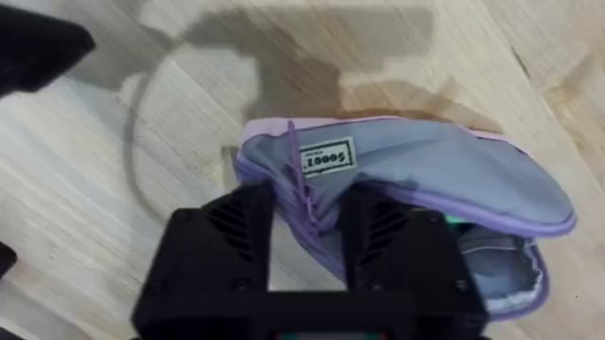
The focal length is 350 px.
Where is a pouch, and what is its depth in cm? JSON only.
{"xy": [444, 179], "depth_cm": 19.7}
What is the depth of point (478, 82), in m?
0.26
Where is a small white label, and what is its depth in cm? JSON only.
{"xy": [325, 158], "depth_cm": 21.3}
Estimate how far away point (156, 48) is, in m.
0.23
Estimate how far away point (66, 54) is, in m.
0.13
